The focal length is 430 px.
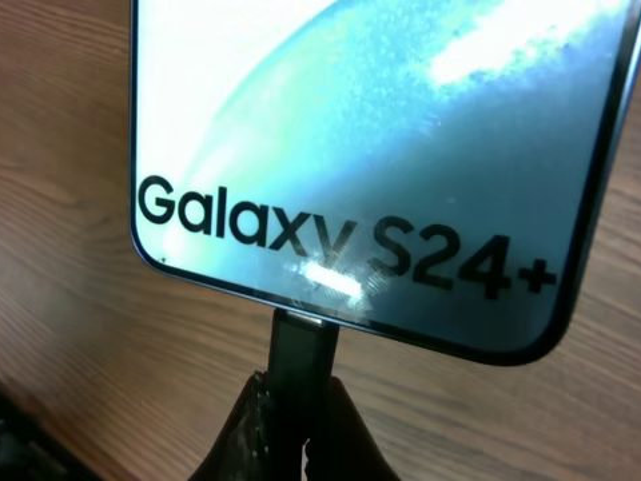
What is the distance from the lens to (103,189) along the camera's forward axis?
382 millimetres

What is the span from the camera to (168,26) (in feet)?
0.22

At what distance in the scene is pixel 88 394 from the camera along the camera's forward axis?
0.37m

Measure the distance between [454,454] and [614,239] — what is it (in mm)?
162

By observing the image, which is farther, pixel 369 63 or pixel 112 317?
pixel 112 317

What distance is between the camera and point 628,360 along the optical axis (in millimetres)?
249

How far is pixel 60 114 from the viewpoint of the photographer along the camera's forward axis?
0.41m

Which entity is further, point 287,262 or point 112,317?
point 112,317

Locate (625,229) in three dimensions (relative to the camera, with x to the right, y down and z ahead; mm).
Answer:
(177, -7, 254)

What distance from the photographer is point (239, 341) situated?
1.072ft

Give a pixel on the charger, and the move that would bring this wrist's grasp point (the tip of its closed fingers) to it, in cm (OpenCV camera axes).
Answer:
(302, 344), offset (0.0, -1.6, -2.0)

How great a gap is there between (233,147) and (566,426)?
27.4 cm

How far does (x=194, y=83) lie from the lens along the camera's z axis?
0.07 meters

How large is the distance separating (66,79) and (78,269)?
18.6cm

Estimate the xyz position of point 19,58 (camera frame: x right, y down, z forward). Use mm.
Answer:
(-311, -189, 434)

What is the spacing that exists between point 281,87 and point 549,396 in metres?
0.27

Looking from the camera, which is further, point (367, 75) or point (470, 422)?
point (470, 422)

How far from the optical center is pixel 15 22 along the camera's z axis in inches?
17.37
